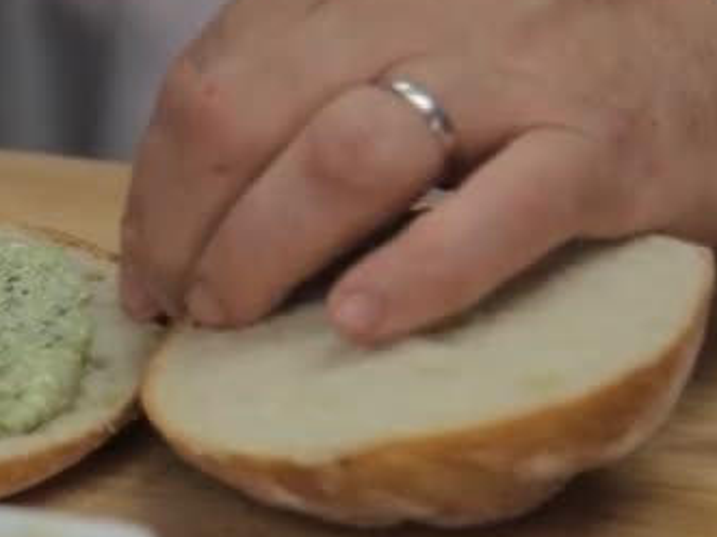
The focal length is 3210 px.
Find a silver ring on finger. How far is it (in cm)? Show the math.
Location: (427, 113)
Edges: (397, 79), (455, 154)
Size in the image = sqrt((455 - 397)^2 + (154 - 79)^2) = 95 px
True size: about 2.0 cm
Distance = focal length * true size / size in the image = 3210 * 2.0 / 95 = 67.6 cm
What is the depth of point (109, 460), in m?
0.688
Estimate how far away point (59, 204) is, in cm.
81.2
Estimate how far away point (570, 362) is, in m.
0.634
